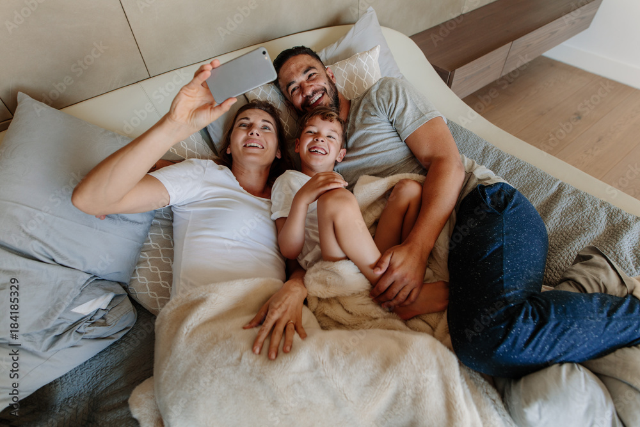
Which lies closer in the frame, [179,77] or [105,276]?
[105,276]

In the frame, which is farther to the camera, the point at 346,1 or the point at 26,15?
the point at 346,1

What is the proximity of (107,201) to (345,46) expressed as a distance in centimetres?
137

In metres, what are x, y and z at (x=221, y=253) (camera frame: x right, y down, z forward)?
(-0.30, 0.12, 1.07)

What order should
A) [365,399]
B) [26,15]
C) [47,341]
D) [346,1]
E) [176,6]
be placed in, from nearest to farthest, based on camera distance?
[365,399], [47,341], [26,15], [176,6], [346,1]

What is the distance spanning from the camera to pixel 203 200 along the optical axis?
1.15 meters

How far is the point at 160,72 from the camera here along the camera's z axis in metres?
1.52

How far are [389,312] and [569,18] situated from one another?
2804 millimetres

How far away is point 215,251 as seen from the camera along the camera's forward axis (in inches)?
42.1

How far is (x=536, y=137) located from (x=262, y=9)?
6.48 feet

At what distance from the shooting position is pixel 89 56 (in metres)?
1.32

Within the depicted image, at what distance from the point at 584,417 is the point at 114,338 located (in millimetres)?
1186

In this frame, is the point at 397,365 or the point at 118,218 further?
the point at 118,218

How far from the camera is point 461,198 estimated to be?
1.16 m

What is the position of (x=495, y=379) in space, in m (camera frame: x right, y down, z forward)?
(0.41, 0.39, 0.83)

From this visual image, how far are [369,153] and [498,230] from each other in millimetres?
568

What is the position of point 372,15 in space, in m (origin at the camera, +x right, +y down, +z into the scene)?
(0.27, -1.02, 1.83)

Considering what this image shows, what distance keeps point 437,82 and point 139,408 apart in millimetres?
1932

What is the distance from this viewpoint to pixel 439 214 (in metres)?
1.11

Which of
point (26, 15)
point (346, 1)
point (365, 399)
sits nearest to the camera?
point (365, 399)

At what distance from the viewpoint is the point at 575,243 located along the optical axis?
1.10 meters

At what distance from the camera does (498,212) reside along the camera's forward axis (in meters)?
0.98

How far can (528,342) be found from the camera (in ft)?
2.51
